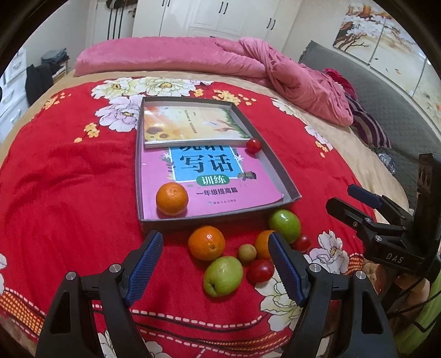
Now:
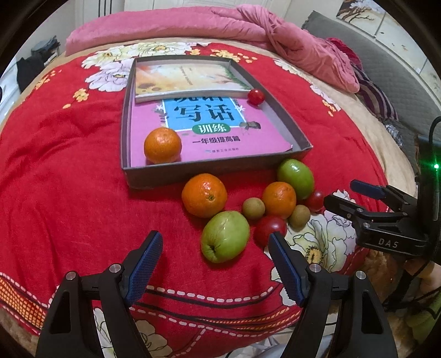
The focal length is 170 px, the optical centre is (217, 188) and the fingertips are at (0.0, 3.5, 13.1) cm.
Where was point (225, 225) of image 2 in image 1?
[224, 268]
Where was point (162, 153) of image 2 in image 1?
[172, 207]
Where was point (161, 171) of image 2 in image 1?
[172, 223]
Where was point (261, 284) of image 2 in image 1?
[252, 314]
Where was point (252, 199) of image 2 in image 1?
[246, 245]
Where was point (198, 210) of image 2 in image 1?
[201, 255]
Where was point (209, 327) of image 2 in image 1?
[208, 347]
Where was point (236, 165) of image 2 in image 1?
[234, 217]
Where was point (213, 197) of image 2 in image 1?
[214, 247]
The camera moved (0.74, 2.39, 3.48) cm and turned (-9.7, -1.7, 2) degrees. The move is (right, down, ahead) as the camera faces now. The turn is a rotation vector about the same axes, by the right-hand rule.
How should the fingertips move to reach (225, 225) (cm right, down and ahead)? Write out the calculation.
In image 1: (224, 268)
Lens distortion: too large to triangulate
Depth by eye: about 13.4 cm
Right of the camera = (x - centre x) * depth / focal length = (225 - 217) * 13.4 / 170 = 0.6 cm
Down from the camera = (y - centre y) * depth / focal length = (225 - 188) * 13.4 / 170 = 2.9 cm
Offset = (right, down, depth) - fingertips = (0.6, 2.9, 13.4) - (0.0, 3.5, 13.1) = (0.6, -0.6, 0.3) cm
Would the fingertips close on that exact spot? yes
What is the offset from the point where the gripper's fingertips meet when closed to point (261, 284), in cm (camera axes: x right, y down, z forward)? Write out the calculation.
In image 1: (252, 314)
Lens distortion: too large to triangulate
Depth by eye: about 14.3 cm
Right of the camera: about 4.3 cm
Down from the camera: about 9.4 cm
Offset = (right, down, depth) - fingertips = (4.3, 9.4, 14.3) - (0.0, 3.5, 13.1) = (4.3, 5.9, 1.2) cm
Would the fingertips close on that exact spot? no
